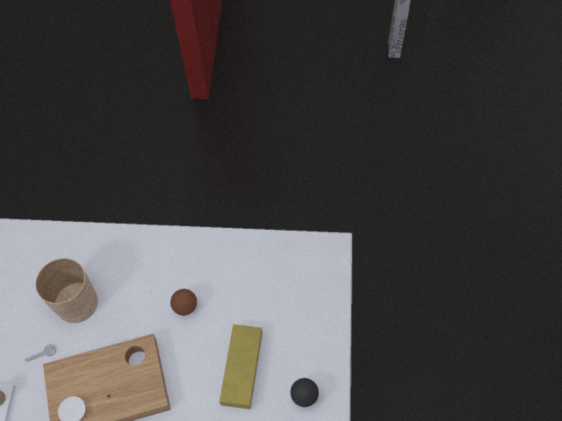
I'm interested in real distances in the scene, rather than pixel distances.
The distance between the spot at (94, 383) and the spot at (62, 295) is 17.1 centimetres.
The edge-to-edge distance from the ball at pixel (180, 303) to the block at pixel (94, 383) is 4.8 centimetres.
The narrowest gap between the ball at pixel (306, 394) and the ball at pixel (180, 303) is 19.6 centimetres.
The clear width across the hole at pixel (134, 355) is 3.1 centimetres.
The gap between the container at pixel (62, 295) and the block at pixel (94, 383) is 6.0 centimetres.
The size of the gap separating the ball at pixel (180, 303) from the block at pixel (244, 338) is 6.7 centimetres.
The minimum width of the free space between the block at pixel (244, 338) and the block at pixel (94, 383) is 7.5 centimetres.
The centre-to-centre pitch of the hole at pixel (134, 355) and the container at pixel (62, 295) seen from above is 14.7 centimetres.
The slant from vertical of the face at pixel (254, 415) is 90°.
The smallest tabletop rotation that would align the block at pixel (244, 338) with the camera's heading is 10°.
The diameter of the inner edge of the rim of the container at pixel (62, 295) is 7.3 centimetres.
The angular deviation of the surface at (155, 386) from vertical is 90°.
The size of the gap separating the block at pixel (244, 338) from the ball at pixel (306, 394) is 5.6 centimetres.
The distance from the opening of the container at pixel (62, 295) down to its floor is 8.6 centimetres.
